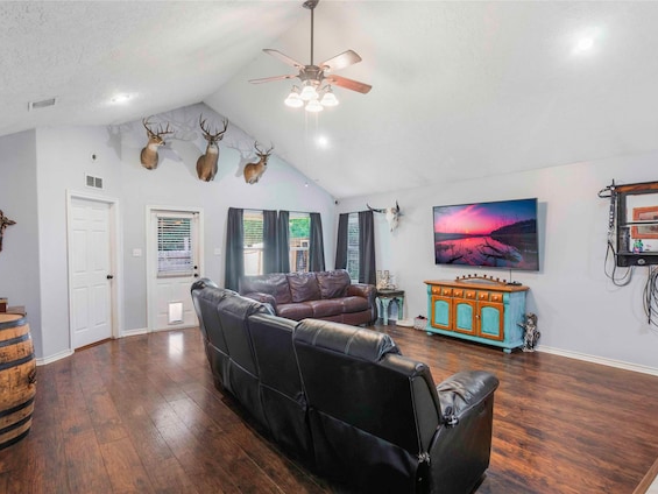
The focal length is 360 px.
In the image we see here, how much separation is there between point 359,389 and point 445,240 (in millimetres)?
4325

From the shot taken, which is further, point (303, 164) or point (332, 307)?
point (303, 164)

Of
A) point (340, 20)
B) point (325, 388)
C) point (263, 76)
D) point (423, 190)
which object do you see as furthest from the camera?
point (423, 190)

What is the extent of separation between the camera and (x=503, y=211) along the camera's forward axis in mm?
4836

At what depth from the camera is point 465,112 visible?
13.6ft

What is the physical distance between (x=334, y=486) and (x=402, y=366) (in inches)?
41.6

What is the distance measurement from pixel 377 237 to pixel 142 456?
5.23 meters

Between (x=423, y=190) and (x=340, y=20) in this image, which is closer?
(x=340, y=20)

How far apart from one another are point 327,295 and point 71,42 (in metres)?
4.62

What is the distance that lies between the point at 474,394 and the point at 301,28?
3.99m

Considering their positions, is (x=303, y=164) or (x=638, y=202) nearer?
(x=638, y=202)

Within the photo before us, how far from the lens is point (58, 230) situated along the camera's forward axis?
439 cm

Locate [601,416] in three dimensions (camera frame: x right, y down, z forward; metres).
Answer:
(2.16, 1.34, 2.82)

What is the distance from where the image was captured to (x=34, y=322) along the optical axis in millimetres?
4126

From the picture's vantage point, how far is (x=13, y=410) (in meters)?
2.44

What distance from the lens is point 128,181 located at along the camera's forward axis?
551 centimetres

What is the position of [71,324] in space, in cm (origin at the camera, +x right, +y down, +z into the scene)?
(-322, 97, 456)

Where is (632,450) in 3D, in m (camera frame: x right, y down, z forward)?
(2.02, 1.35, 2.36)

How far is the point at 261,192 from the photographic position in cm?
686

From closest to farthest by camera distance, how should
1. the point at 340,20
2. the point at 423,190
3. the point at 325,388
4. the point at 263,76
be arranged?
the point at 325,388 → the point at 340,20 → the point at 263,76 → the point at 423,190

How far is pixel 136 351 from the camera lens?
15.3ft

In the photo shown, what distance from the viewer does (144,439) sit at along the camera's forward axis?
2540 mm

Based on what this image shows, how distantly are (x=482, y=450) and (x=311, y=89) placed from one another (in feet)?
9.73
